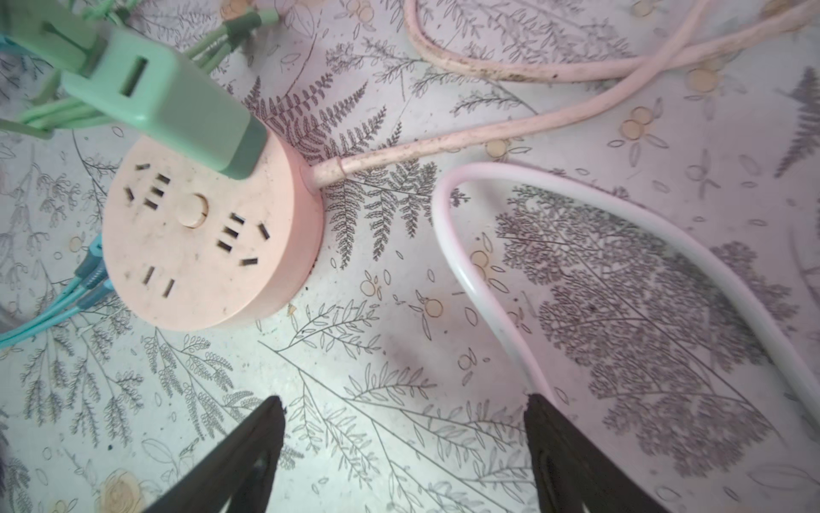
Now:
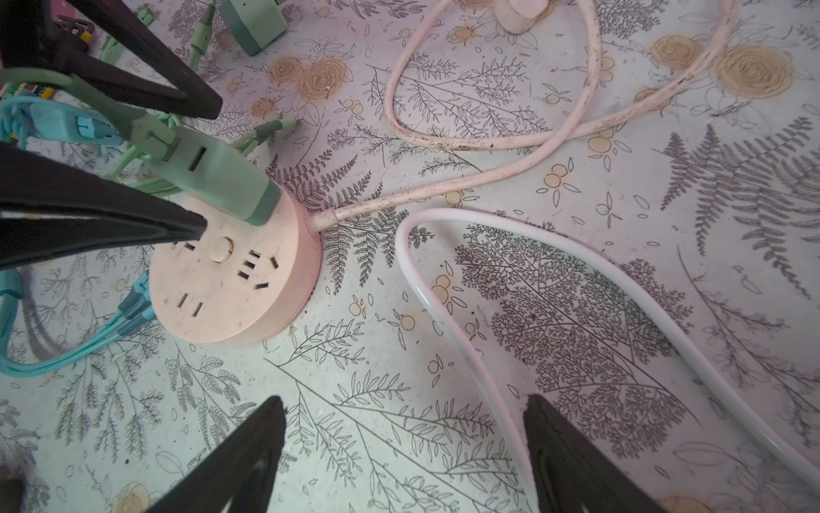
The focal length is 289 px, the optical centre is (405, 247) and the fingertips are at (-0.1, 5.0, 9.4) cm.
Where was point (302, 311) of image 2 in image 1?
[303, 287]
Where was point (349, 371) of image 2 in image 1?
[362, 362]
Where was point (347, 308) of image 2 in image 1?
[358, 287]
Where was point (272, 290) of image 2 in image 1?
[263, 267]
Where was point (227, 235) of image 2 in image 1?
[198, 191]
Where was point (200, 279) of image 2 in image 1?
[168, 249]
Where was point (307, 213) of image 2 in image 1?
[303, 162]
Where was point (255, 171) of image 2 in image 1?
[230, 101]
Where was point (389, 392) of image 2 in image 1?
[410, 388]
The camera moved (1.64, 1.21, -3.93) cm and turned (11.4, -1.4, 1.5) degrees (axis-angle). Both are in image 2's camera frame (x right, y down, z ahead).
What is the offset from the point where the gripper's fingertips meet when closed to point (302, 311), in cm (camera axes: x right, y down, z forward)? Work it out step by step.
Match in image 1: (303, 287)
Lens distortion: small
Corrected for the turn = (303, 287) rotated by (-11.4, 1.4, -1.5) degrees = (308, 350)
Shift in y = 350 - 311 = 39 px
Pixels from centre = 350 - 247 = 103 px
Depth = (focal length × move down - pixels from centre × move ahead) / shift = (289 × 1.21 - 103 × (-3.93)) / 39 = (349.69 - (-404.79)) / 39 = 754.48 / 39 = 19.3 cm
Right of the camera ≈ -6.9 cm
Down from the camera ≈ 4.0 cm
Offset = (right, down, depth) - fingertips = (-6.9, 4.0, 19.3) - (-0.1, 5.0, 9.4) = (-6.8, -1.0, 9.9) cm
Between the fingers? no
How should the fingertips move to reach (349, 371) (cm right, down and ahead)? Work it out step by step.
Match in image 1: (362, 362)
Lens distortion: small
Corrected for the turn = (362, 362) rotated by (-11.4, 1.4, -1.5) degrees = (369, 436)
Shift in y = 436 - 371 = 65 px
Pixels from centre = 436 - 247 = 189 px
Depth = (focal length × move down - pixels from centre × move ahead) / shift = (289 × 1.21 - 189 × (-3.93)) / 65 = (349.69 - (-742.77)) / 65 = 1092.46 / 65 = 16.8 cm
Right of the camera ≈ -3.2 cm
Down from the camera ≈ 6.8 cm
Offset = (right, down, depth) - fingertips = (-3.2, 6.8, 16.8) - (-0.1, 5.0, 9.4) = (-3.1, 1.8, 7.4) cm
Between the fingers? no
